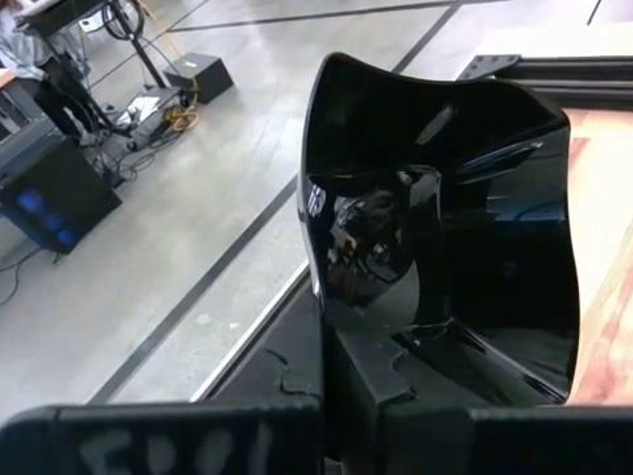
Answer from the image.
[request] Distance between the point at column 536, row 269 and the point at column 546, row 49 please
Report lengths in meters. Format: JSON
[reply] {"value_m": 0.569}
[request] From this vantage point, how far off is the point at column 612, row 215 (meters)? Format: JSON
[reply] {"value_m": 0.391}
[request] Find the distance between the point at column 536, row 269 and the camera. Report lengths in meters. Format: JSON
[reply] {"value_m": 0.139}
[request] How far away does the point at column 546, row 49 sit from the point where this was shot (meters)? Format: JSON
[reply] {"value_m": 0.587}
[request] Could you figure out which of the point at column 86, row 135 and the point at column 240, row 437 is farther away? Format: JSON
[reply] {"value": "point at column 86, row 135"}
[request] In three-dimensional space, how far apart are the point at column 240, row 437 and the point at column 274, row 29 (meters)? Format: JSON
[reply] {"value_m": 4.016}
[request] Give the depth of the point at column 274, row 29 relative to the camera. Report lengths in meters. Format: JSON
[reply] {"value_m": 3.616}
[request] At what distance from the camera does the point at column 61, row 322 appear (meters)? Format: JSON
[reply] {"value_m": 1.931}
